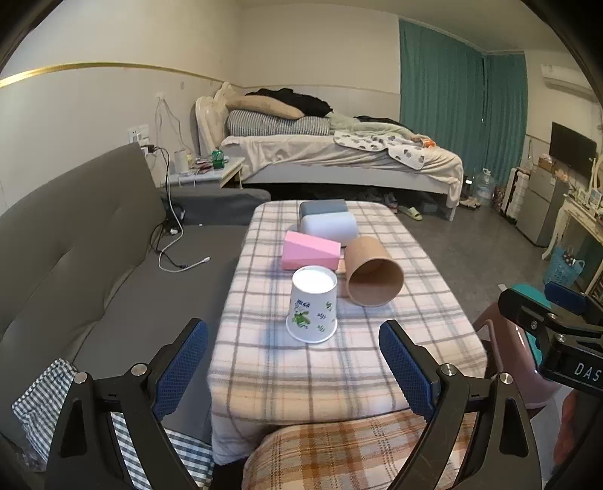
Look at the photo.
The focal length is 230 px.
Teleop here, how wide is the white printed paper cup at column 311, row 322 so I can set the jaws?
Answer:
55 mm
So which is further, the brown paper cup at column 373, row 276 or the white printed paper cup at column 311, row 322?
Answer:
the brown paper cup
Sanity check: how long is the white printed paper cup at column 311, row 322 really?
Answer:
100 mm
